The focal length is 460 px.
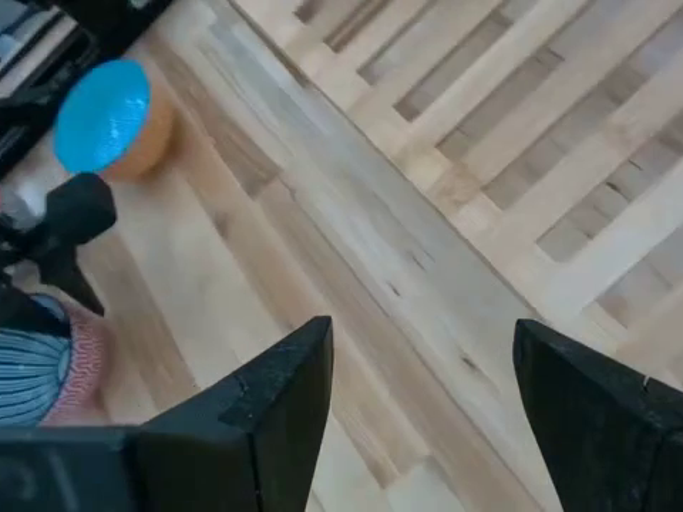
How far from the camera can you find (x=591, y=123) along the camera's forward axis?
158mm

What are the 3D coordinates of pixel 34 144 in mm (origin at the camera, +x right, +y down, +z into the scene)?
(-382, -140, 613)

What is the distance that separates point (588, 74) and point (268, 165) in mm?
322

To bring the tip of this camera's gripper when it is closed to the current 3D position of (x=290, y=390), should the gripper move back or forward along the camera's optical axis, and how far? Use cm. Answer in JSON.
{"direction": "back", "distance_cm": 3.4}

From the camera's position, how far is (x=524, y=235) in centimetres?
15.8

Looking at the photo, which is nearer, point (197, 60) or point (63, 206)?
point (63, 206)

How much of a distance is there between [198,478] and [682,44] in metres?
0.20

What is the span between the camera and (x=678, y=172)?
0.463 feet

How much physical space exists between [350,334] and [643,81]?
10.25 inches

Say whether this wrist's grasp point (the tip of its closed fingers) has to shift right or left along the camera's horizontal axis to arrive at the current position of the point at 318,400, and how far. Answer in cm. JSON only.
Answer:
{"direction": "left", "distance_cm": 2.5}

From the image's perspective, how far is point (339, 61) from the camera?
0.697 ft

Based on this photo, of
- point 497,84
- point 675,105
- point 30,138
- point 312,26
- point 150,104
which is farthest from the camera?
point 30,138

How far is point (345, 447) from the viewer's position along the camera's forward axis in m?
0.34

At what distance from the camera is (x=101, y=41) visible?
22.40 inches

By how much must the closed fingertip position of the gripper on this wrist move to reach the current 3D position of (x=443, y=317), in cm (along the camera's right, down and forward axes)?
(5.4, 2.6, 22.6)

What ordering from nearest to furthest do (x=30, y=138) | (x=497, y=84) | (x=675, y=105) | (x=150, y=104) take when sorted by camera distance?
(x=675, y=105) < (x=497, y=84) < (x=150, y=104) < (x=30, y=138)

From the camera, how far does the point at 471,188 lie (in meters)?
0.17

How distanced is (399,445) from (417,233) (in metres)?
0.16

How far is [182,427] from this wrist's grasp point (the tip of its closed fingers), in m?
0.06

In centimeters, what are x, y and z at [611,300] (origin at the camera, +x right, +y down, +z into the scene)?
(8.7, 1.4, 14.1)

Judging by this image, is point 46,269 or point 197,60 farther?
point 197,60

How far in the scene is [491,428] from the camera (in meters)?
0.30

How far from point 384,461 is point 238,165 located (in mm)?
298

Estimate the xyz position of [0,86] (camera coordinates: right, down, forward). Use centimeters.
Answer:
(-45.1, -22.6, 65.5)

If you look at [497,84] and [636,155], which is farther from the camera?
[497,84]

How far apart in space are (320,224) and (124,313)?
220mm

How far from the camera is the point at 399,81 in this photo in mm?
196
